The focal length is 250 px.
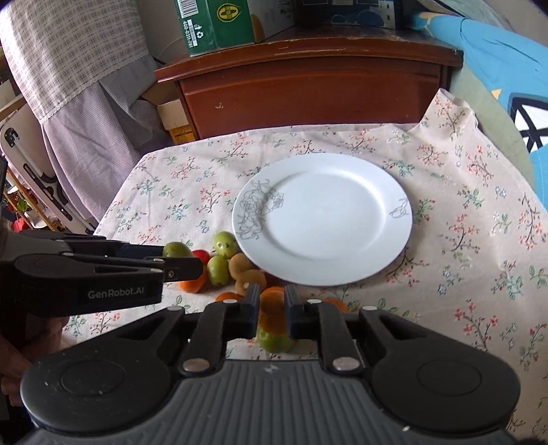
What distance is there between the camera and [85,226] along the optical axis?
0.773 m

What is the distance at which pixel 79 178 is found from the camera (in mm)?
549

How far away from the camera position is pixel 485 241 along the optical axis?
22.4 cm

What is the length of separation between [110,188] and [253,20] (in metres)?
0.568

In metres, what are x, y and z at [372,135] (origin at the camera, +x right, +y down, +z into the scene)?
(0.167, -0.156, 0.379)

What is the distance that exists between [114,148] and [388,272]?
25.26 inches

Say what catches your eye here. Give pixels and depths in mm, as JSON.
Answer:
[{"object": "orange", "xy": [272, 309], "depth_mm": 142}, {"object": "white plate", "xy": [394, 219], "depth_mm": 259}]

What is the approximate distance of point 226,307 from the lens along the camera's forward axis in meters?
0.096

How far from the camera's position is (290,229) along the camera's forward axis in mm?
283

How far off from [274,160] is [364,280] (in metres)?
0.232

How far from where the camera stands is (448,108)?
26.5cm

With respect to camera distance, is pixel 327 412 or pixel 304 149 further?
pixel 304 149

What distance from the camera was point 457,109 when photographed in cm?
25.6

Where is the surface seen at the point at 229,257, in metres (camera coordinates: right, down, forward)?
(-0.044, 0.029, 0.265)

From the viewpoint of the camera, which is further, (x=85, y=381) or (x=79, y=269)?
(x=79, y=269)

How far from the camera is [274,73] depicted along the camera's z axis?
1.112 feet

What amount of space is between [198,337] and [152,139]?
65.2 centimetres

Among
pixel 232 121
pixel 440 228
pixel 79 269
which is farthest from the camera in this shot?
pixel 232 121
